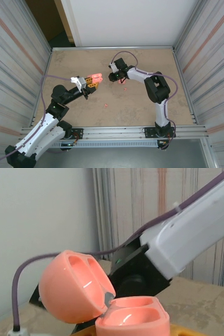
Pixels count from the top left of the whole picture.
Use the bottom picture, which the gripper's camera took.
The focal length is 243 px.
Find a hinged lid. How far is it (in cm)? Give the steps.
Position in the image: (70, 285)
Opposite edges: (53, 259), (95, 318)
Apparent span = √((95 − 53)² + (318 − 259)²) = 72 px
Real span ≈ 2.0 cm
Distance from the camera = focal length × real span / apparent span = 243 × 2.0 / 72 = 6.8 cm
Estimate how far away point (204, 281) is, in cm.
84.6
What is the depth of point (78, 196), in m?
0.937
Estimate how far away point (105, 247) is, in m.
1.022
